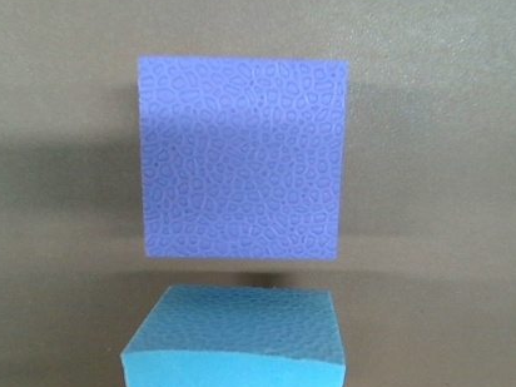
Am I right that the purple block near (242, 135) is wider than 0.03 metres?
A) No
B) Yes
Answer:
B
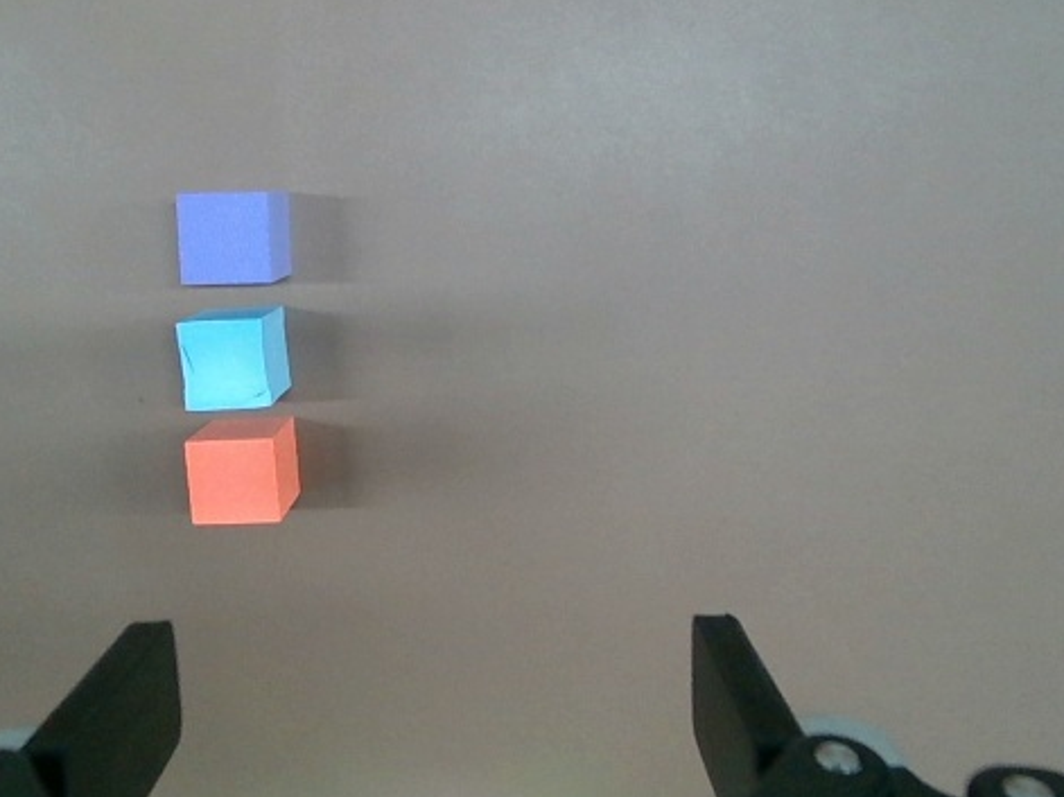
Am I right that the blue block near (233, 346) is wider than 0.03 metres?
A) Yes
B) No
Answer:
A
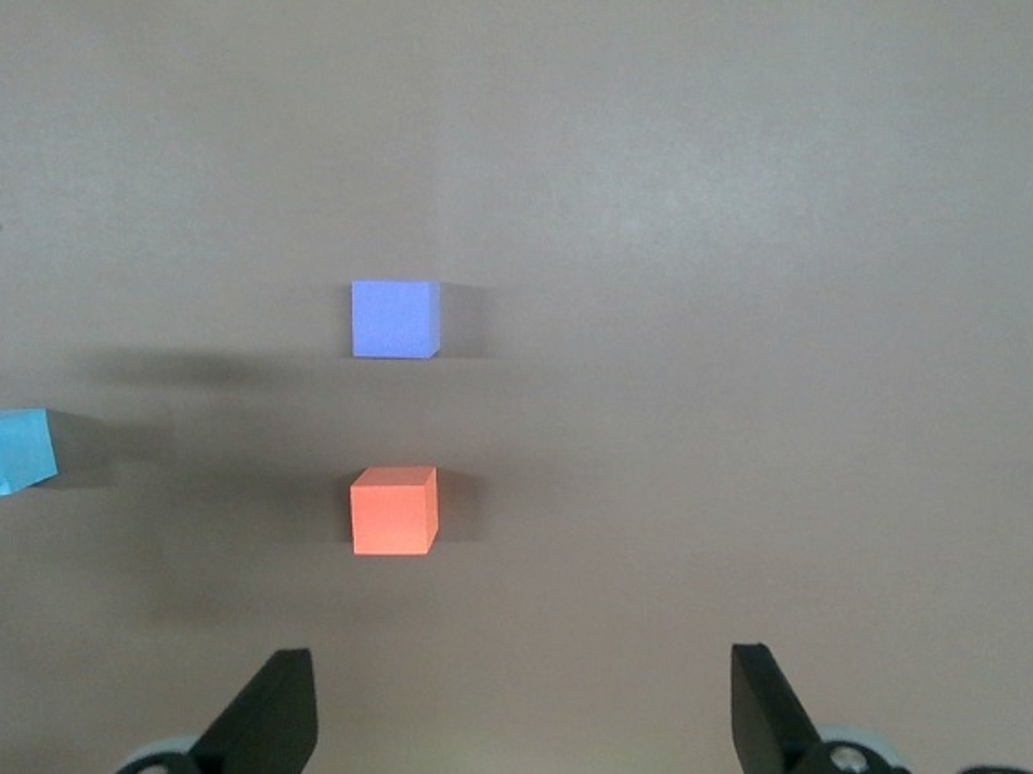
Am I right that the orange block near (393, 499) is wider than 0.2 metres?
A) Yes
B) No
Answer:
B
